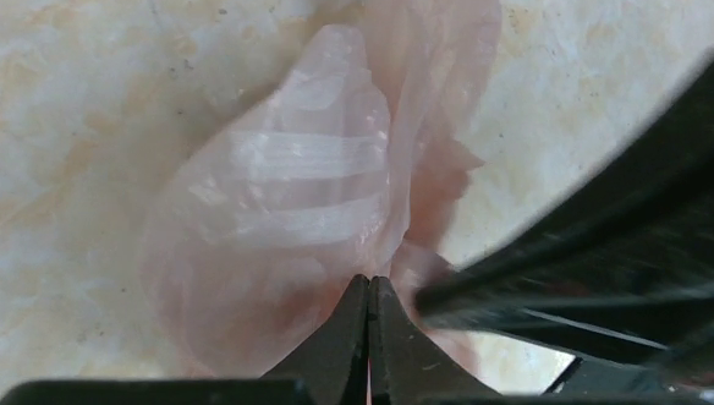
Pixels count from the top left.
Operator: Which is further into the scene, the spot at pixel (498, 307) or the spot at pixel (124, 291)? Answer in a sentence.
Robot: The spot at pixel (124, 291) is more distant.
Operator: What's the z-distance of the spot at pixel (51, 294) from the camera? Answer in a sentence.
Robot: It's 0.198 meters away.
Operator: Seen from the camera, which is farther off, the spot at pixel (342, 132) or the spot at pixel (325, 248)? Answer in a sentence.
Robot: The farther one is the spot at pixel (342, 132).
